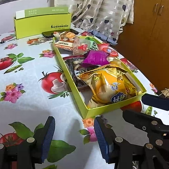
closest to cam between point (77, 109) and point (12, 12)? point (77, 109)
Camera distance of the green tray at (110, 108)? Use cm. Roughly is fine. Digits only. 19
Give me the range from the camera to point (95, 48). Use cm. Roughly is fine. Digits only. 27
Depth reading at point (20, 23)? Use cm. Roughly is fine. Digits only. 33
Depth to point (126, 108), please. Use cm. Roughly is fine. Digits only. 21
